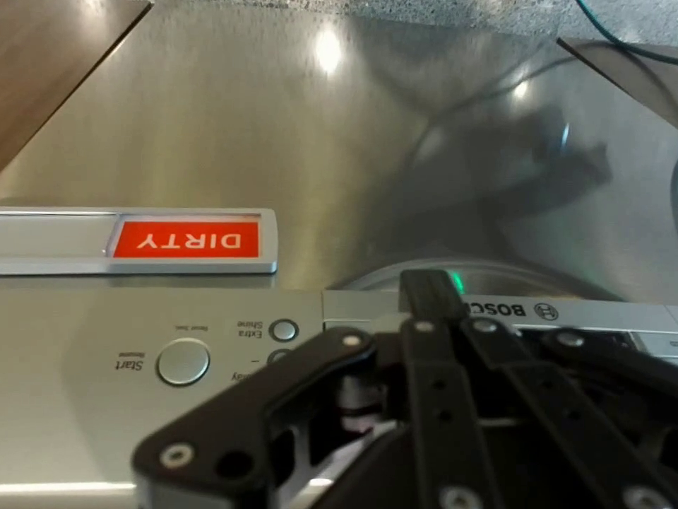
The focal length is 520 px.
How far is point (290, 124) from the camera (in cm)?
44.5
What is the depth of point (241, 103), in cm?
47.2
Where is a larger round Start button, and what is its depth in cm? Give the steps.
Pixel: (184, 359)
Endpoints: (157, 362), (209, 362)
Size in the image = 209 - 157 = 52 px
Real size ~ 2.2 cm
Distance from the camera = focal length * real size / size in the image = 520 * 2.2 / 52 = 22.0 cm
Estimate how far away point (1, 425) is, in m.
0.196
